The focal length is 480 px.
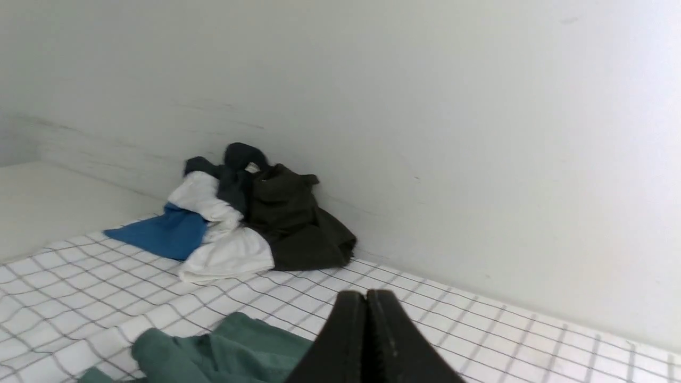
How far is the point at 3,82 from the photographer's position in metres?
1.415

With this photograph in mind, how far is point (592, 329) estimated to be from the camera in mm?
750

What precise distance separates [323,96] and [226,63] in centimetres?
23.5

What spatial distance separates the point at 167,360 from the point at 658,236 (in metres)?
0.661

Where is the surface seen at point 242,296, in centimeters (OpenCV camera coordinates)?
(-17.2, 15.3, 76.9)

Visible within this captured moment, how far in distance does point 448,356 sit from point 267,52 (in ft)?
2.077

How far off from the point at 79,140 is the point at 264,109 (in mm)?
645

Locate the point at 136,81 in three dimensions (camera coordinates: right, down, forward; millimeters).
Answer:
(-494, -276, 1120)

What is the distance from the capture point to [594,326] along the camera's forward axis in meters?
0.751

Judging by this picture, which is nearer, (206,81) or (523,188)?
(523,188)

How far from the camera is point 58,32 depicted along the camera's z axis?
121.8 cm

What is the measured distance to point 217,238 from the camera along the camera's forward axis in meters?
0.883

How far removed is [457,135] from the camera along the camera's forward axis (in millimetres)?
784

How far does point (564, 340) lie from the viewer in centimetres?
71.5

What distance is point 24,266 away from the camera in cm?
80.1

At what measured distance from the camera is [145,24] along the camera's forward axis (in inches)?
41.73

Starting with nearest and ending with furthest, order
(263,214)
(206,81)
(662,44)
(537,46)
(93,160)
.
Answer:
(662,44)
(537,46)
(263,214)
(206,81)
(93,160)

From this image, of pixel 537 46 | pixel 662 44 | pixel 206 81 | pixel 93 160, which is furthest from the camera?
pixel 93 160

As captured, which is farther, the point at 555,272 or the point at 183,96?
the point at 183,96

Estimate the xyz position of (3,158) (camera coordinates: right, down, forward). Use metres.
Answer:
(-1.098, -0.132, 1.528)

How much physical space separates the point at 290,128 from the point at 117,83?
50.6cm

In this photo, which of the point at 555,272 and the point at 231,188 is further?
the point at 231,188

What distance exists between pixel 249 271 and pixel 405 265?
28.3 cm
